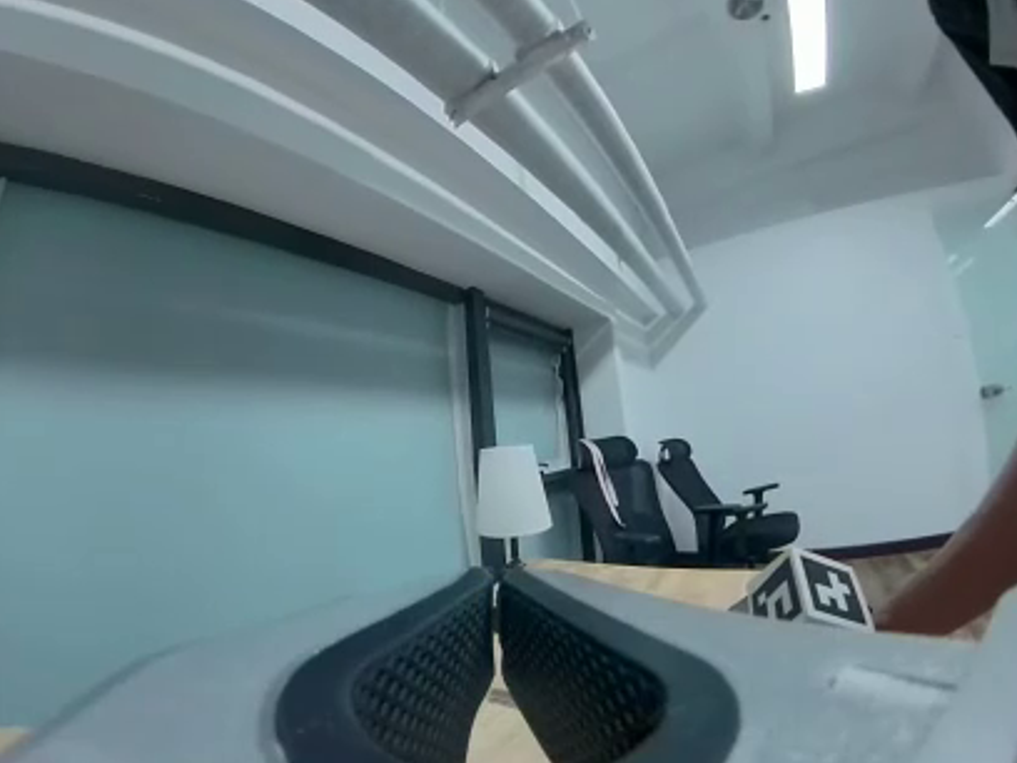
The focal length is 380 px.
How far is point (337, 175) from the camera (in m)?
0.797
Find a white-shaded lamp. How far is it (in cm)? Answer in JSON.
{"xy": [512, 492], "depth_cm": 72.0}
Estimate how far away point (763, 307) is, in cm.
233.1
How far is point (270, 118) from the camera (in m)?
0.647
